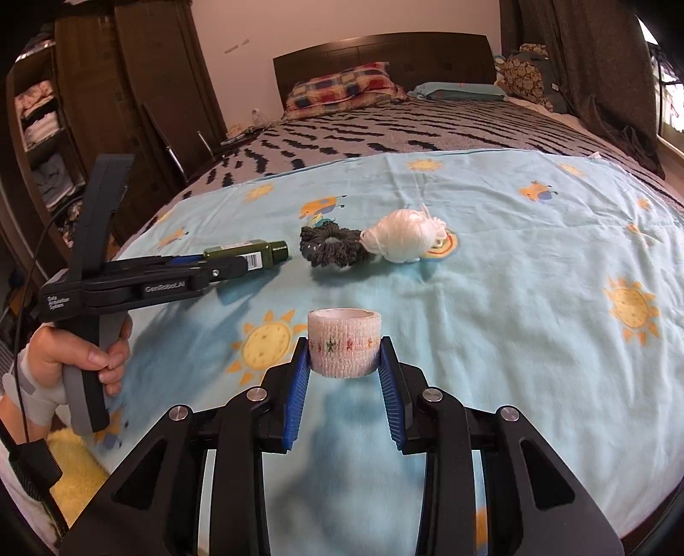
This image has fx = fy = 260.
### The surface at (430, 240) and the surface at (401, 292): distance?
Approximately 4.4 centimeters

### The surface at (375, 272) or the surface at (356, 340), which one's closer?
The surface at (356, 340)

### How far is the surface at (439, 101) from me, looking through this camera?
Approximately 103.5 centimeters

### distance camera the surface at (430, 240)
Approximately 18.4 centimeters

